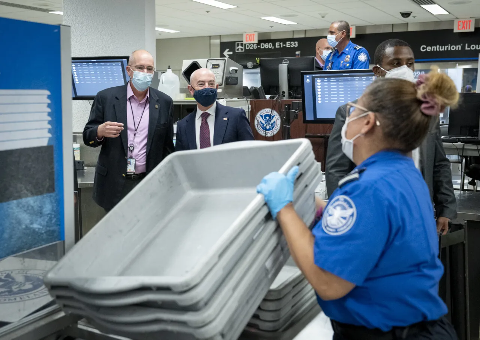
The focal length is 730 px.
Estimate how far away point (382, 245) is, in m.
1.94
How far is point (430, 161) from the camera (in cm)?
326.0
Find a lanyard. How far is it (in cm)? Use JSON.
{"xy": [135, 127], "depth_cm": 382.8}
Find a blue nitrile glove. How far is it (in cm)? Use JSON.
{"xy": [278, 189], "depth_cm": 201.3}
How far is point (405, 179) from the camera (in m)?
2.03
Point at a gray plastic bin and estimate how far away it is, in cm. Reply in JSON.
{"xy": [207, 284], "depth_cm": 176.2}
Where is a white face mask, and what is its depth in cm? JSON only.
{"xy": [349, 141], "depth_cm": 217.9}
